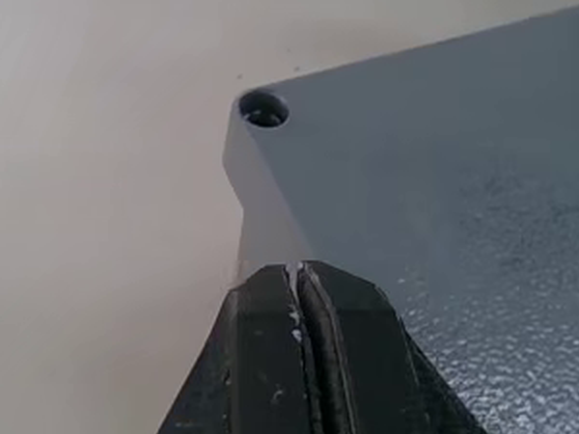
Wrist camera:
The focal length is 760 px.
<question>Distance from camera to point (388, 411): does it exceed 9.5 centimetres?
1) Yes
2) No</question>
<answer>2</answer>
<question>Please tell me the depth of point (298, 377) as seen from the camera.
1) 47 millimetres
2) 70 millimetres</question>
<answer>2</answer>
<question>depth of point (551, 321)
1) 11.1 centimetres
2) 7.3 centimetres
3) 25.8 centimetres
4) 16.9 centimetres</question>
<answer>1</answer>
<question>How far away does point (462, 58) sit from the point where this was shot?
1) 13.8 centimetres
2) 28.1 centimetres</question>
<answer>1</answer>
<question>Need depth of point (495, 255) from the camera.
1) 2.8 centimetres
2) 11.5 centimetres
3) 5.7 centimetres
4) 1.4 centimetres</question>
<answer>2</answer>
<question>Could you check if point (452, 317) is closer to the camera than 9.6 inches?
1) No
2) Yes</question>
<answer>2</answer>
